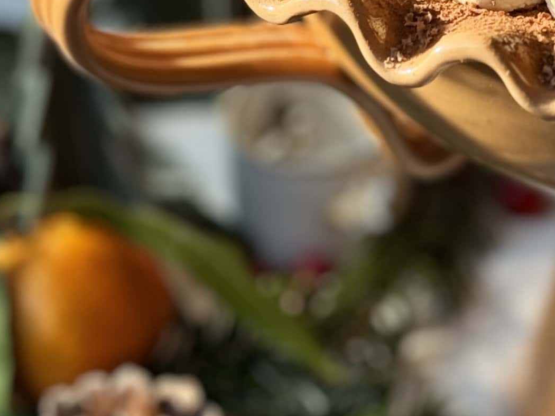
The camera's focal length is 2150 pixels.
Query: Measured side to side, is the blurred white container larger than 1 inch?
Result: Yes
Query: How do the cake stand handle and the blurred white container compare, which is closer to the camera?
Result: The cake stand handle, by the look of it.
